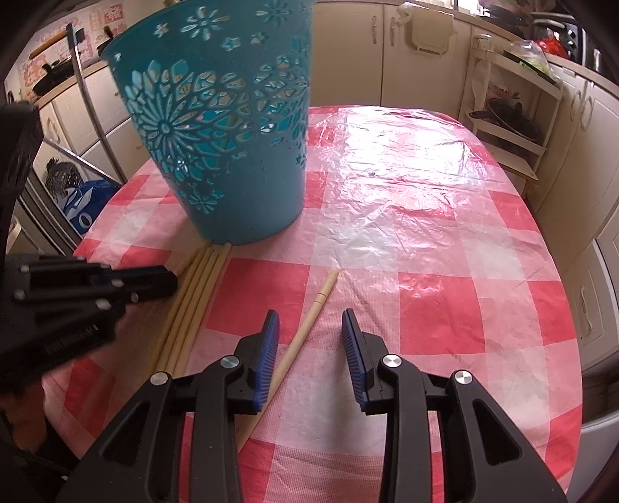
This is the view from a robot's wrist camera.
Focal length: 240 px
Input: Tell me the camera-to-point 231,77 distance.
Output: 2.9 inches
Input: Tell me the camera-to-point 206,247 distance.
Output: 6.6 inches
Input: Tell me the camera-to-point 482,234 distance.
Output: 6.2 inches
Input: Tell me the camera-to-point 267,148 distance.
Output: 4.5 inches
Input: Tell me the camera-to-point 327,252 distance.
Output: 6.2 inches
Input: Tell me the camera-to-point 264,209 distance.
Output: 5.8 inches
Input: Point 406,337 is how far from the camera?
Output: 4.7 inches
